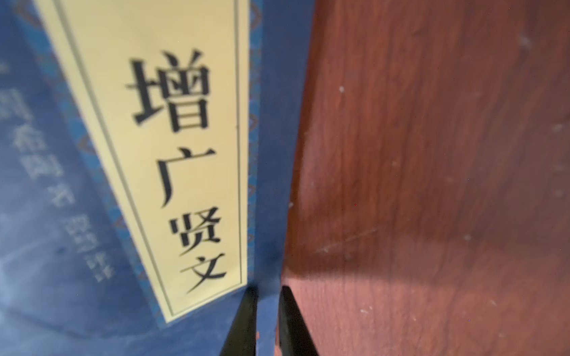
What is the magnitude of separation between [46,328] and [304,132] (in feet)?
0.303

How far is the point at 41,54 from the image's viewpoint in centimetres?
3.7

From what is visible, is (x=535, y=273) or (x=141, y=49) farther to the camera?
(x=535, y=273)

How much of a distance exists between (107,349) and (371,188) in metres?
0.105

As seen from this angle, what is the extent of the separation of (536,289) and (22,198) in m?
0.141

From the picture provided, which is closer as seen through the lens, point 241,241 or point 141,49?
point 141,49

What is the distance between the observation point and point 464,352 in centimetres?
10.1

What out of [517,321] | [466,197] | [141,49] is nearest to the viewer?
[141,49]

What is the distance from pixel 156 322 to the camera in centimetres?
8.2

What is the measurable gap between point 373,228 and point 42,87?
8.8 cm

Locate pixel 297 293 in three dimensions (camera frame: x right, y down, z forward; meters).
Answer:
(0.005, 0.049, 0.106)

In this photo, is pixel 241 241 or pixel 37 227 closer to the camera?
pixel 37 227

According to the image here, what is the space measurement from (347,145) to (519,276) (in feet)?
0.222

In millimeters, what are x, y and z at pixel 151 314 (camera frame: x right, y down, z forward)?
(-48, 45, 79)

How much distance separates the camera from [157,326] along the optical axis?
83 mm

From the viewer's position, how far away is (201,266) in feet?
0.251

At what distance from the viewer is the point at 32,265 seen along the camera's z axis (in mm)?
53

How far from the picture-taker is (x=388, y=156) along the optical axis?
0.063 m

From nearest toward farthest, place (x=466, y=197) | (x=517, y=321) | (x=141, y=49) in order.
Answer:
1. (x=141, y=49)
2. (x=466, y=197)
3. (x=517, y=321)

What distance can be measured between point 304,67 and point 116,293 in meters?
0.082

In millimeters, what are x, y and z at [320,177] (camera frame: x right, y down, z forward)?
(11, 0, 70)

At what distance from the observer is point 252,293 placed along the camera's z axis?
89 mm

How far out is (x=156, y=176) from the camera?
0.055m
